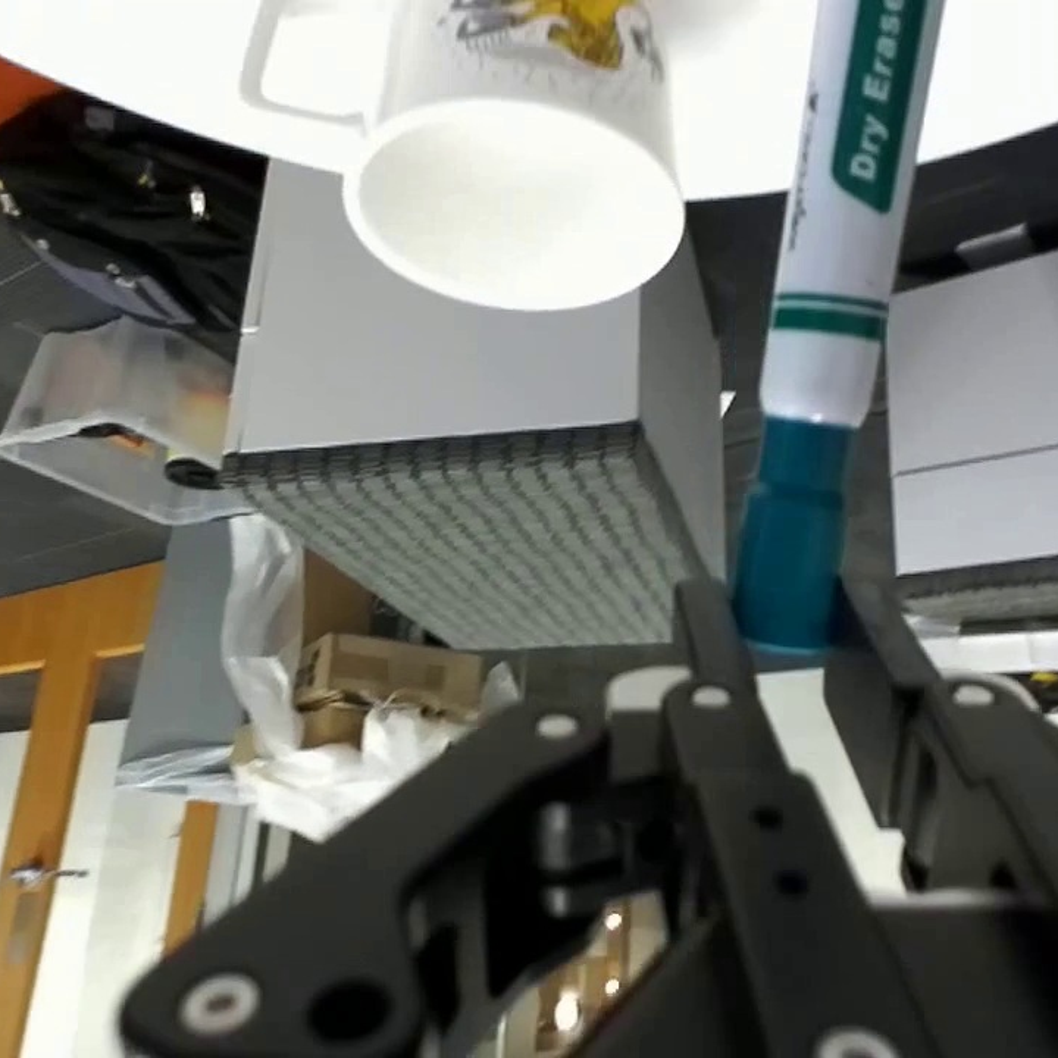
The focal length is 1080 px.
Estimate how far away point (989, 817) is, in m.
0.10
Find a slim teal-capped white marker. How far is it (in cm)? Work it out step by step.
Position in the image: (829, 406)
Edges: (773, 311), (884, 329)
Size in pixels = √((884 - 773)² + (329 - 311)²) = 112 px
Actual size ≈ 1.6 cm
Distance from the camera = focal length · actual size / size in pixels = 1080 · 1.6 / 112 = 15.4 cm
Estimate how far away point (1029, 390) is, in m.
1.57
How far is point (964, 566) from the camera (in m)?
1.51
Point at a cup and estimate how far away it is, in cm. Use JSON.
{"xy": [509, 174], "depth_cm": 31.8}
